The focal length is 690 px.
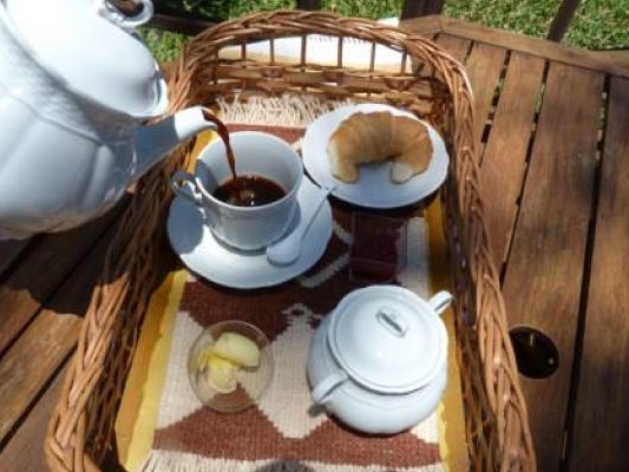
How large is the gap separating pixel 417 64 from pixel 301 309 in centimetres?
46

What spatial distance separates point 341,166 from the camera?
892mm

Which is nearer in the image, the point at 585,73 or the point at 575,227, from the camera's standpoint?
the point at 575,227

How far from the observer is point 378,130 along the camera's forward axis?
906mm

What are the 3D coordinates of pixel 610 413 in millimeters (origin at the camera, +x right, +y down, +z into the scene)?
(317, 190, 753)

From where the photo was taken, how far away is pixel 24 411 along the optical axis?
70cm

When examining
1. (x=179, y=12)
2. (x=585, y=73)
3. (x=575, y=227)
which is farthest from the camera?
(x=179, y=12)

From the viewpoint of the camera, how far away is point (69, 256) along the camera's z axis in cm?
81

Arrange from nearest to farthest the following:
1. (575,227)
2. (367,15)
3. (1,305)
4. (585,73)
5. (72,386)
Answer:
(72,386) → (1,305) → (575,227) → (585,73) → (367,15)

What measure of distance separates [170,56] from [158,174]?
104 centimetres

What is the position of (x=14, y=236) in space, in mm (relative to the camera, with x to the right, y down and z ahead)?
(-283, 1, 647)

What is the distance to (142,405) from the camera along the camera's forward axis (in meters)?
0.71

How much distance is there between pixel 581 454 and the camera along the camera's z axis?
0.72 meters

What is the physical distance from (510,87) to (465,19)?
0.99 metres

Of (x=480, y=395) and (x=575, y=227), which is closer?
(x=480, y=395)

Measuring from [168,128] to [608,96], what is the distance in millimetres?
719

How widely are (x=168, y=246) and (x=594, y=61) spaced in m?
0.74

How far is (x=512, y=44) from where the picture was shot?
1.12 m

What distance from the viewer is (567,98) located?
106cm

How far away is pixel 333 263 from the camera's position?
843 mm

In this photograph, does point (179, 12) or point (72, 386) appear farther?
point (179, 12)

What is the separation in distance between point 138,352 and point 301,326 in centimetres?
18

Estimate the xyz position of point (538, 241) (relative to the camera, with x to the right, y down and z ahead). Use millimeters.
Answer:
(284, 7, 889)
